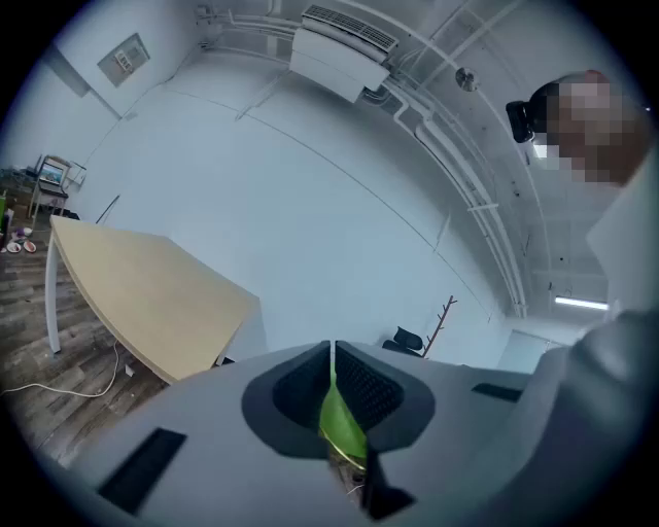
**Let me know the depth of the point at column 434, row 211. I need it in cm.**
about 160.4 cm

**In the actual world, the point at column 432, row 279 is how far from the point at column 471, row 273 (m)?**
about 0.909 m

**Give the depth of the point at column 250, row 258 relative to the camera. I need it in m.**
about 1.171 m

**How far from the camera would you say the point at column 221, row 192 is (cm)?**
about 109.1 cm

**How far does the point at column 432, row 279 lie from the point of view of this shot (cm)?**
about 161.6 cm

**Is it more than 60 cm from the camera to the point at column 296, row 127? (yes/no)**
yes

